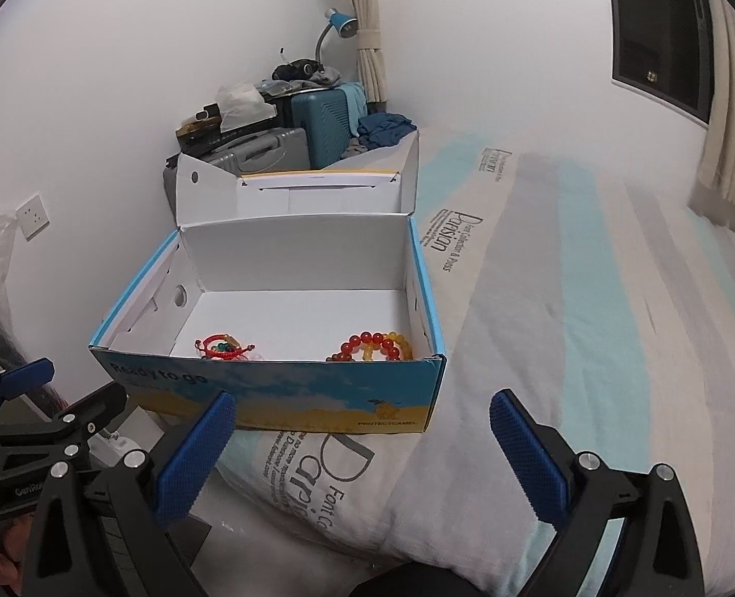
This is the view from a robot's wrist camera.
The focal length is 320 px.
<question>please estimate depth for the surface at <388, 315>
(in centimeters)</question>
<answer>41.8cm</answer>
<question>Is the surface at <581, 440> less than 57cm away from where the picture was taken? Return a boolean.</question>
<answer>True</answer>
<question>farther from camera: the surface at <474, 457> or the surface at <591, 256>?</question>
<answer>The surface at <591, 256></answer>
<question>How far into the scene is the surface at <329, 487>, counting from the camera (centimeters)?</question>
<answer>26.3cm</answer>
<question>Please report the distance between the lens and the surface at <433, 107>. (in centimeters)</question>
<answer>116.0cm</answer>
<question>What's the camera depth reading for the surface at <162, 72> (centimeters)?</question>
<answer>63.9cm</answer>
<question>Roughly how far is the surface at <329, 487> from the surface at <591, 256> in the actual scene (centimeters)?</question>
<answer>64.9cm</answer>
